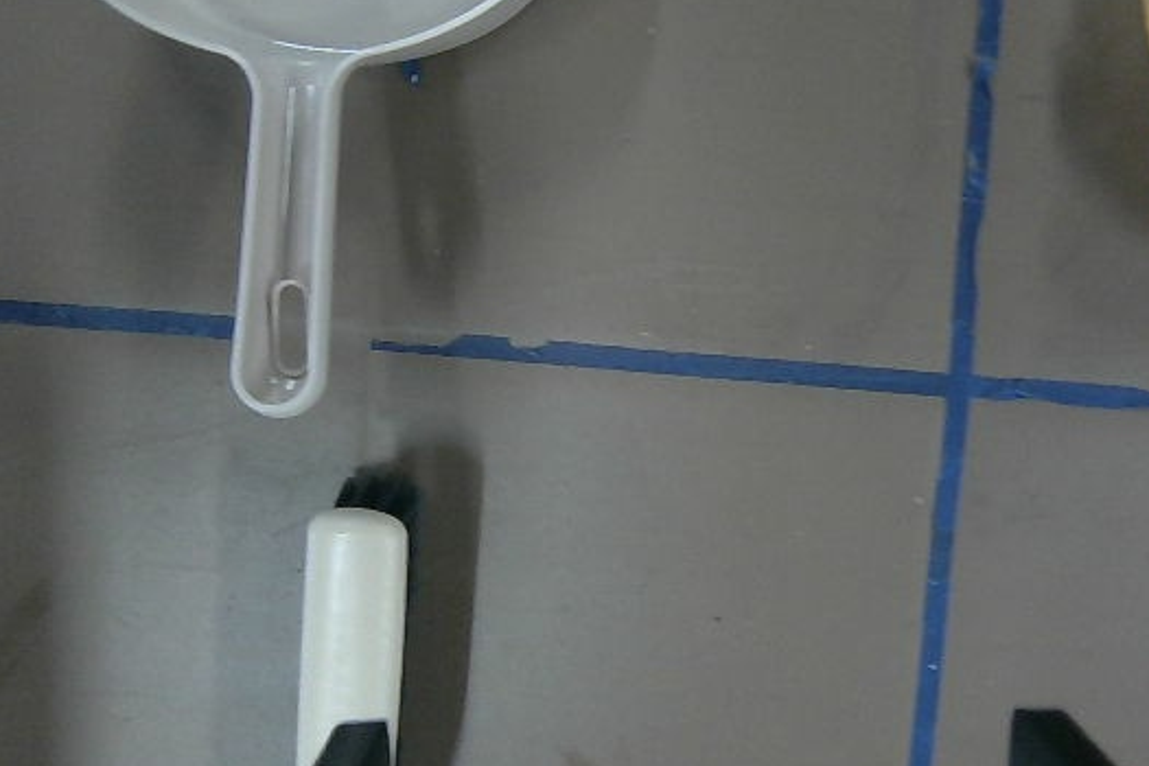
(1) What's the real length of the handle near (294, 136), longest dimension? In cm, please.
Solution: About 12.9cm.
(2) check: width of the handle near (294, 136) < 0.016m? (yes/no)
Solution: No.
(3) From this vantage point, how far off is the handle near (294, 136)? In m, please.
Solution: About 0.367m.
